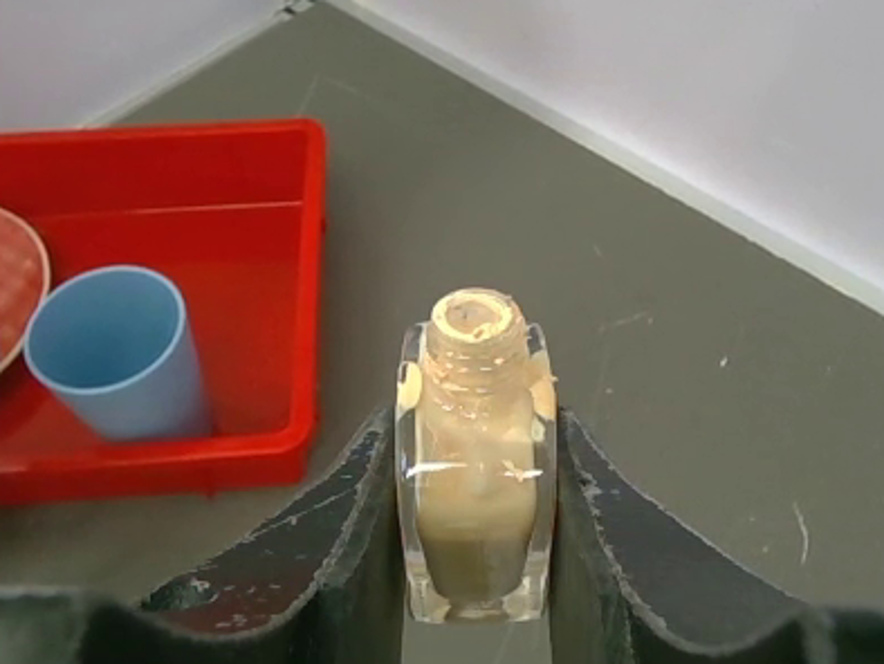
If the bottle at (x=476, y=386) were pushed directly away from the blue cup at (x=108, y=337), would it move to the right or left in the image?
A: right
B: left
A: right
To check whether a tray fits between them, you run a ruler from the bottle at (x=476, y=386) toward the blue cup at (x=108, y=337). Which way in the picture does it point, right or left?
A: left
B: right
A: left
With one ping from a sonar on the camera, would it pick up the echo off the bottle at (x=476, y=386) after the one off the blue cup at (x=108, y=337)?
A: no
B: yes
A: no
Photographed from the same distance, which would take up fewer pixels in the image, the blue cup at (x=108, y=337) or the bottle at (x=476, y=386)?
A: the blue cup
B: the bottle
B: the bottle
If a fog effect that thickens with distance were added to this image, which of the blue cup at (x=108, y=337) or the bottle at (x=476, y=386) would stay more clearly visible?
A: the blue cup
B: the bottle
B: the bottle
